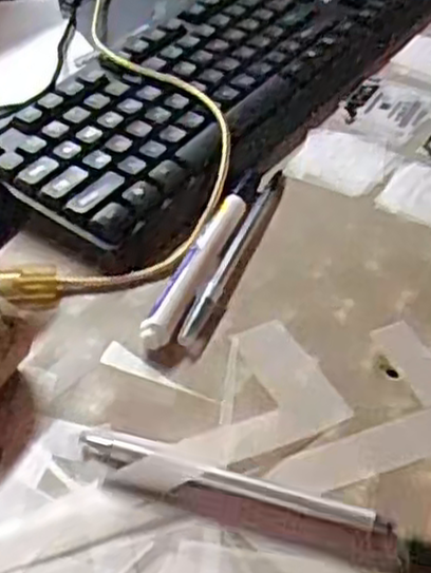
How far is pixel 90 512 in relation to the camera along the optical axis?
0.33 metres

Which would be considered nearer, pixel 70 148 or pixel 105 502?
pixel 105 502

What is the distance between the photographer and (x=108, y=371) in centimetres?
38.4

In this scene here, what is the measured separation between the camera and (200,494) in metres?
0.33

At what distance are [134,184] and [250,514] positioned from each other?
0.20 meters

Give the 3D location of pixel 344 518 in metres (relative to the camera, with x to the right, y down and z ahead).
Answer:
(0.050, 0.090, 0.326)

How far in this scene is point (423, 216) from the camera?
1.548ft

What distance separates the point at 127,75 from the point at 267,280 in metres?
0.18

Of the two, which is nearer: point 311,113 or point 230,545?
point 230,545

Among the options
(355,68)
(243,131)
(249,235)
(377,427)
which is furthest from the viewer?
(355,68)

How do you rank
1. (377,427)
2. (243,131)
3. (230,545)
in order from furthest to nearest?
(243,131)
(377,427)
(230,545)

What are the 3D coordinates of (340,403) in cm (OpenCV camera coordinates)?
(5.7, 5.3, 37.4)

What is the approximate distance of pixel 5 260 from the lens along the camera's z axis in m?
0.42

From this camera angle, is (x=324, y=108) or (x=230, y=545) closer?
(x=230, y=545)

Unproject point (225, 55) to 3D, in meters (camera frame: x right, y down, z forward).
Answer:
(0.007, -0.161, 0.546)

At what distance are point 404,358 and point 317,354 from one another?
1.63 inches

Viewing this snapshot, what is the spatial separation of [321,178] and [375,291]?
98 millimetres

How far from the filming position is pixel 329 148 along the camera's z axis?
517 mm

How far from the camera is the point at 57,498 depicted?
1.087 feet

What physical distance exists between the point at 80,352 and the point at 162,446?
69mm

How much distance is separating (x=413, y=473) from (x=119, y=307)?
0.530 feet

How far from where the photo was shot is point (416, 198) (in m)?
0.48

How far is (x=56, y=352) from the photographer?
1.277 feet
